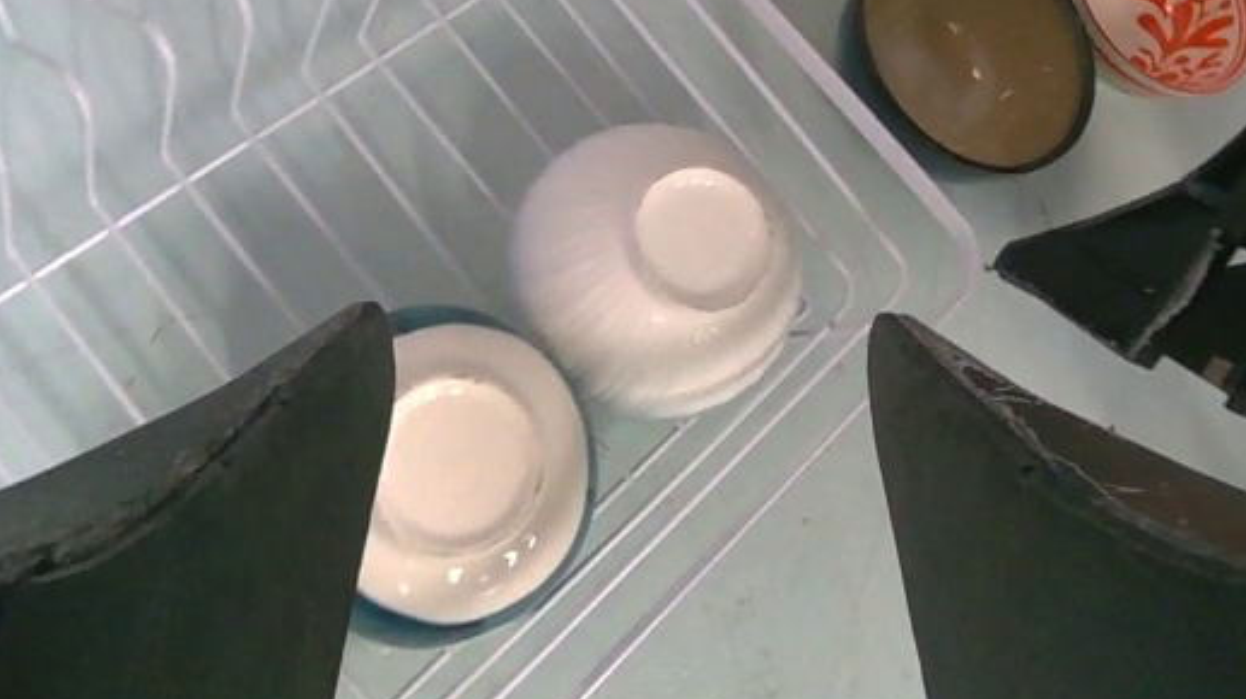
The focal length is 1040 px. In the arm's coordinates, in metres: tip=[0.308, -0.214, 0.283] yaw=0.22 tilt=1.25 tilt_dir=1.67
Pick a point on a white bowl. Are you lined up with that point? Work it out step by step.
White bowl: at (654, 235)
Spot straight below the gripper: (439, 471)
Error right in the image ≈ 0.068 m
Error up in the image ≈ 0.081 m
Image right, in the arm's axes = (cos(yaw), sin(yaw)) = (cos(0.22), sin(0.22)) = (0.976, 0.218)
Image up, in the arm's axes = (-sin(yaw), cos(yaw)) = (-0.218, 0.976)
Move = error right * image right + error up * image up = 0.068 * (0.976, 0.218) + 0.081 * (-0.218, 0.976) = (0.049, 0.094) m
Target = tip + move = (0.308, -0.214) + (0.049, 0.094) = (0.357, -0.120) m
Length of the move = sqrt(0.049^2 + 0.094^2) = 0.106 m
Lined up (within 0.02 m)? 0.106 >= 0.02, so no
